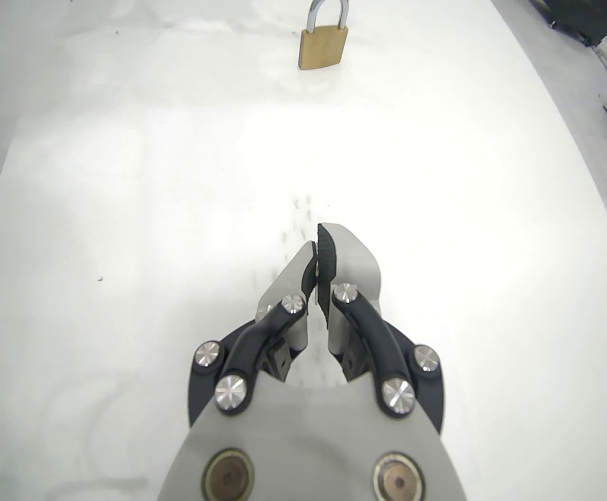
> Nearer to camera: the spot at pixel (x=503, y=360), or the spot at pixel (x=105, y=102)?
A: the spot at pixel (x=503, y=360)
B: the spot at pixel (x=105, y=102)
A
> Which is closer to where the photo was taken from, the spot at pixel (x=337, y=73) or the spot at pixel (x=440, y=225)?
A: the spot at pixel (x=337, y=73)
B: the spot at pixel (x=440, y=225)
B
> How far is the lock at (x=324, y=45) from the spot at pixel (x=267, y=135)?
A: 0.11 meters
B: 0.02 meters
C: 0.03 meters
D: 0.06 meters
A
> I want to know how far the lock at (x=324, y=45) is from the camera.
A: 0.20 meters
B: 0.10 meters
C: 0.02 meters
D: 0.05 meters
A
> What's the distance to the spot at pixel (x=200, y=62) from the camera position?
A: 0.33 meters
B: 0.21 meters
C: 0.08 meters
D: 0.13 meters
B
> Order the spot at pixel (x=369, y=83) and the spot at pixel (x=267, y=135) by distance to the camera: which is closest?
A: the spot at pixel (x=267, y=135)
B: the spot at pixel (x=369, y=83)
A
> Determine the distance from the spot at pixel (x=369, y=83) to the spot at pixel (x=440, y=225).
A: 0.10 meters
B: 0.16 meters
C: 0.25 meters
B
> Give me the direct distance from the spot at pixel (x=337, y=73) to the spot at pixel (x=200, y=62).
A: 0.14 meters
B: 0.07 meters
A
